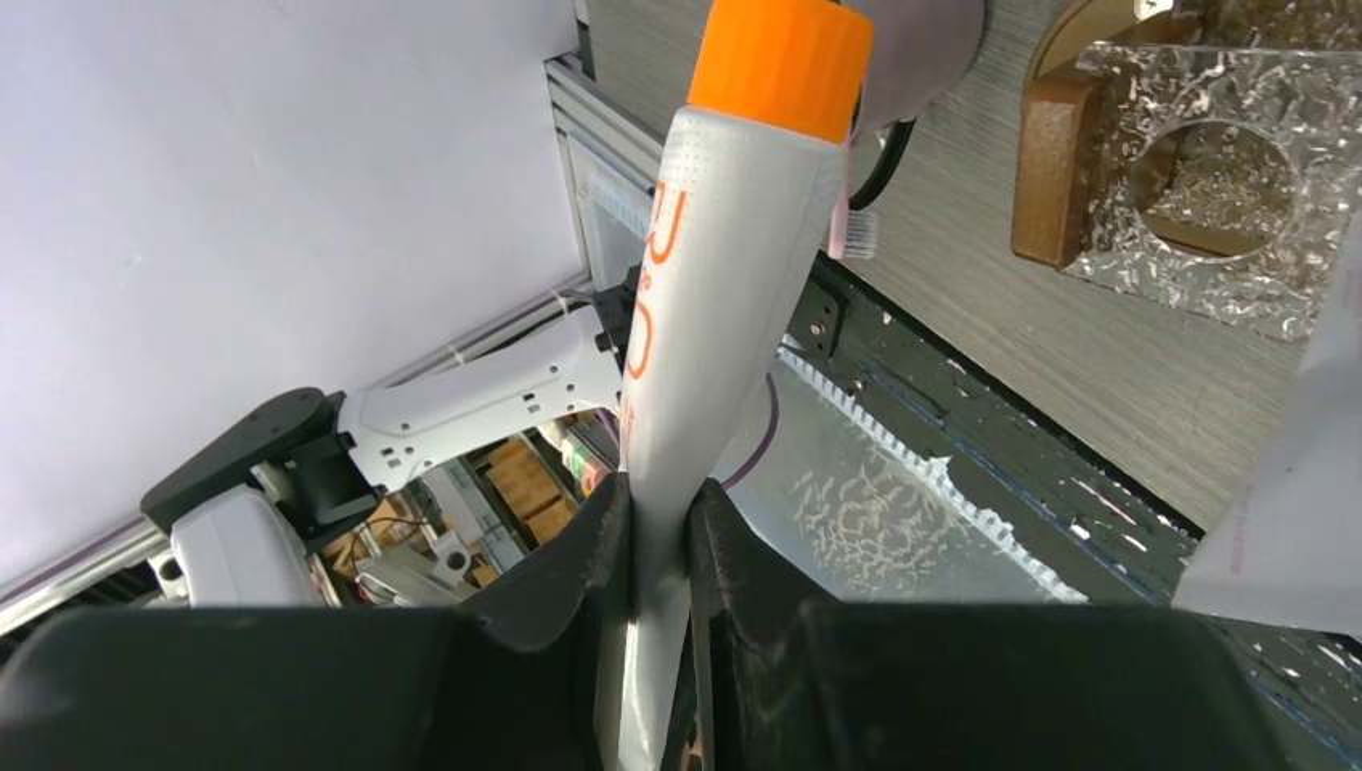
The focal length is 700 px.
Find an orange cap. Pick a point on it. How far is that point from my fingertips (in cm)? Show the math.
Where the fingertips would meet: pixel (658, 478), depth ≈ 14.9 cm
Orange cap: pixel (782, 63), depth ≈ 10.2 cm
Forward = object depth - fingertip depth = 10.2 - 14.9 = -4.7 cm
Right of the fingertips ≈ 1.9 cm
Down from the fingertips ≈ -6.7 cm
Total distance = √(forward² + right² + down²) = √((-4.7)² + 1.9² + (-6.7)²) = 8.4 cm
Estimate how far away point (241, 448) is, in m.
0.445
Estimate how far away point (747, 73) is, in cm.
10.4
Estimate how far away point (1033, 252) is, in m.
0.229
